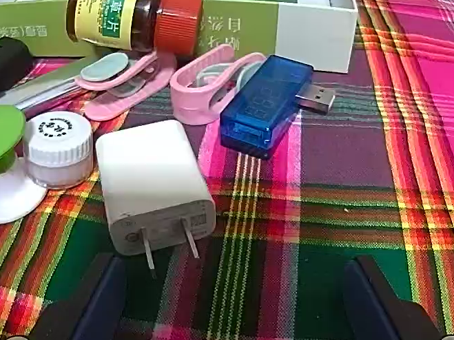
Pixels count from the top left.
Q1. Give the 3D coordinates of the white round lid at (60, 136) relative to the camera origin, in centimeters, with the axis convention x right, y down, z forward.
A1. [-6.2, -0.7, 14.5]

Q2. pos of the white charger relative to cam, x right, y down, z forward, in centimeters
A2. [-2.1, 1.4, 12.1]

